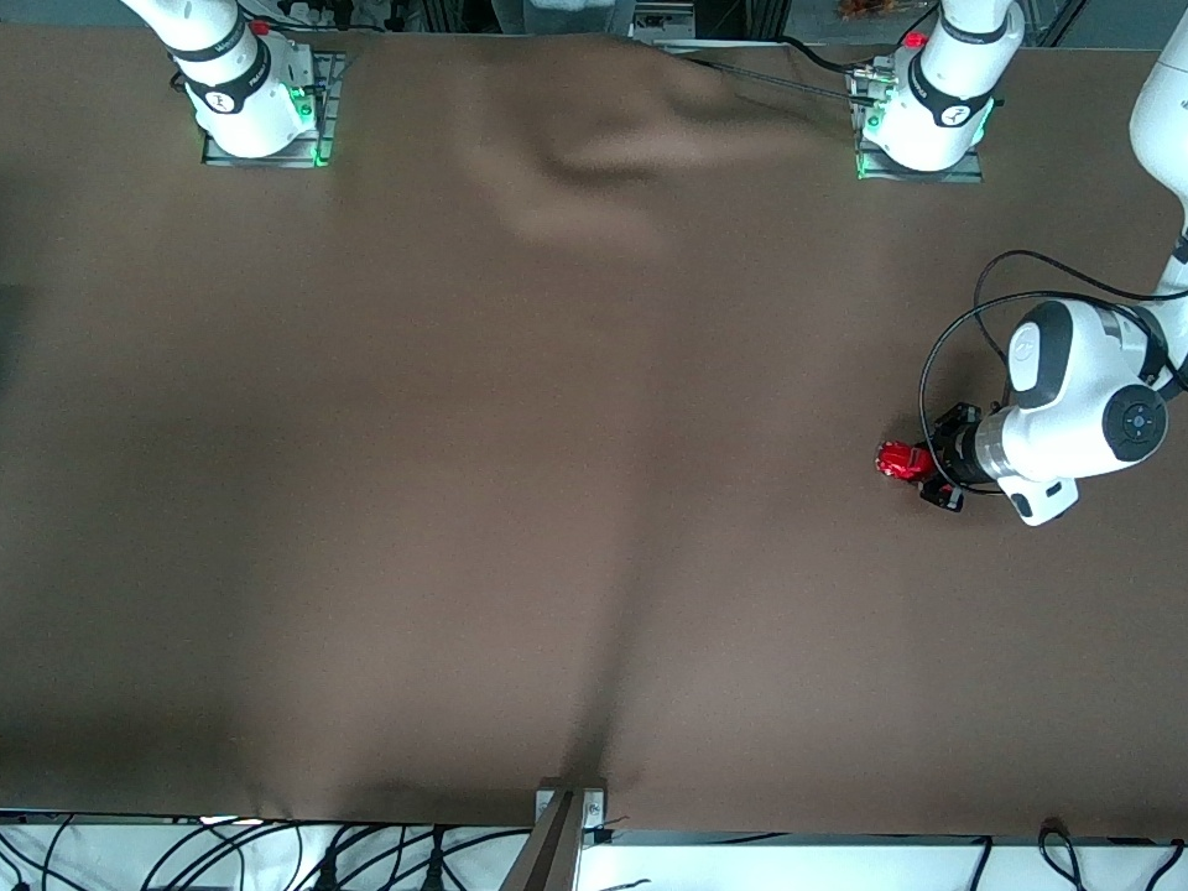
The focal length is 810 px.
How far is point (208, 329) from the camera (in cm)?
116.2
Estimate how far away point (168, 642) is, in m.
1.021
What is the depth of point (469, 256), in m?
1.199
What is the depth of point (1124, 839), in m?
0.958
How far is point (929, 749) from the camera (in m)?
0.982
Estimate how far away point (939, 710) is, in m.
0.998
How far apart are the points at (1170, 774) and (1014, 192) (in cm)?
82.4
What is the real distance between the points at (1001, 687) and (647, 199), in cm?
82.0
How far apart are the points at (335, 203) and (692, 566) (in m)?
0.755
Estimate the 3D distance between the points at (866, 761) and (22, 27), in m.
1.703
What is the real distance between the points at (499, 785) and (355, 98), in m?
1.048
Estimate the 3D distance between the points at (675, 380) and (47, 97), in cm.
110.2
